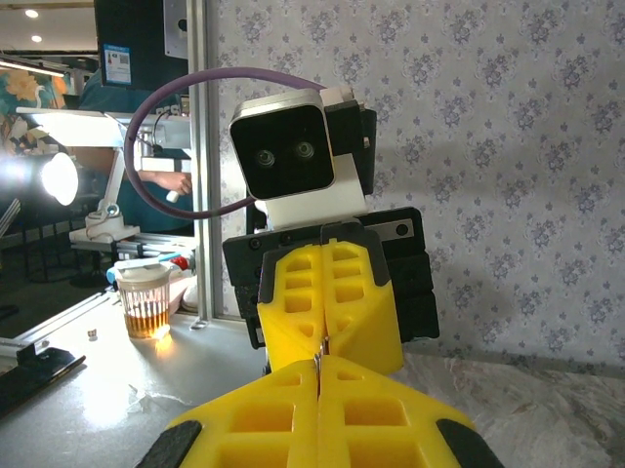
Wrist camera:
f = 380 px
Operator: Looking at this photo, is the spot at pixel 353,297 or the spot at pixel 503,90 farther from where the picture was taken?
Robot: The spot at pixel 503,90.
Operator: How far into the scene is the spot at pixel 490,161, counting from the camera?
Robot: 640 mm.
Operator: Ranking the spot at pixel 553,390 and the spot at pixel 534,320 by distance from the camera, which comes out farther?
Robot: The spot at pixel 534,320.
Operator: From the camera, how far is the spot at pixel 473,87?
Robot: 619 mm.
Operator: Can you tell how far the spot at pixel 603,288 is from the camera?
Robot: 655 mm.
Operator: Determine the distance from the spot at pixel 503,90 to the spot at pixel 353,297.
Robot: 611 mm.
